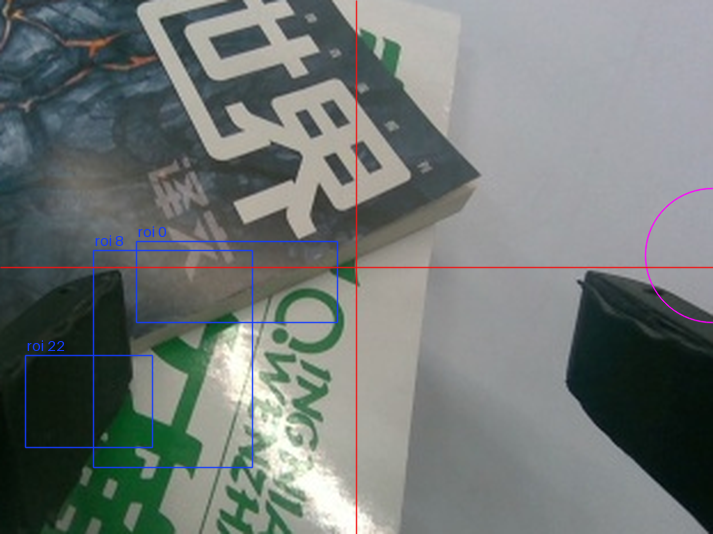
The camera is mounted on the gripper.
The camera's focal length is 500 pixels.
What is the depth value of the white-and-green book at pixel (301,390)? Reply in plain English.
About 3.9 inches.
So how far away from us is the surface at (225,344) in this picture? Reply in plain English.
That's 4.0 inches.
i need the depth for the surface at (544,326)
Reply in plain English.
5.6 inches, roughly.
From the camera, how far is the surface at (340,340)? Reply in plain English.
4.1 inches or so.
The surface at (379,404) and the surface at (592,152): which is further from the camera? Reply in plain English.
The surface at (592,152) is the farther one.
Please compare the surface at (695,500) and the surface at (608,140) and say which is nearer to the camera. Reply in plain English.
The surface at (695,500), by the look of it.
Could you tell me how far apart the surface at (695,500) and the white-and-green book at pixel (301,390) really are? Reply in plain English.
I'd say 2.5 inches.
